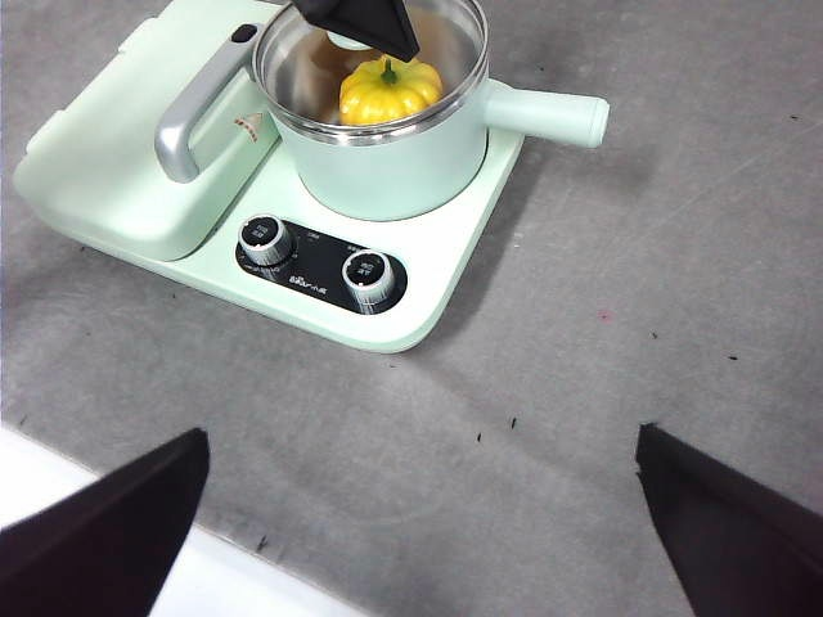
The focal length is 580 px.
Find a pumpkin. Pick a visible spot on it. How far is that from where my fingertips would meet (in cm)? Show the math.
Where the fingertips would meet: at (426, 445), depth ≈ 12.3 cm
Pumpkin: at (388, 91), depth ≈ 42.0 cm
Ahead = object depth - fingertip depth = 42.0 - 12.3 = 29.7 cm
Right of the fingertips ≈ -2.5 cm
Down from the fingertips ≈ -18.5 cm
Straight-line distance = sqrt(ahead^2 + right^2 + down^2) = sqrt(29.7^2 + (-2.5)^2 + (-18.5)^2) = 35.1 cm
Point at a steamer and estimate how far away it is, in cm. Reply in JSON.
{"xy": [386, 172], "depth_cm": 38.5}
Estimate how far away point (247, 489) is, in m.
0.402
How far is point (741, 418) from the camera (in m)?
0.389
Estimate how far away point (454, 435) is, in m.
0.404
